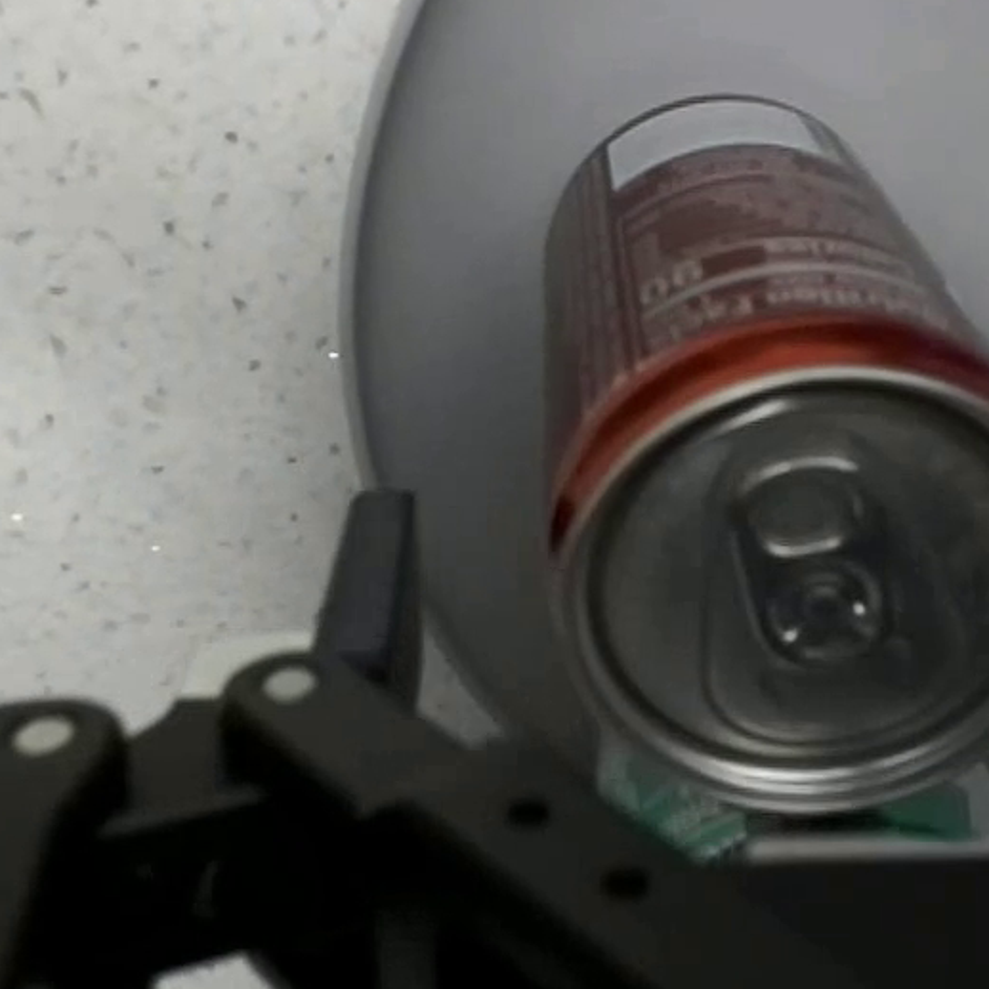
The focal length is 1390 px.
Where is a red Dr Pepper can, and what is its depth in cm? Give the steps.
Position in the image: (818, 526)
Opposite edges: (558, 616), (967, 322)
Size in pixels = √((967 - 558)² + (616 - 322)²) = 504 px
Real size ≈ 5.2 cm
Depth = focal length · real size / size in pixels = 1390 · 5.2 / 504 = 14.3 cm
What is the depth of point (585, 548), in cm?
14.3
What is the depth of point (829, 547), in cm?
14.2
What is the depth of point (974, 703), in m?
0.151
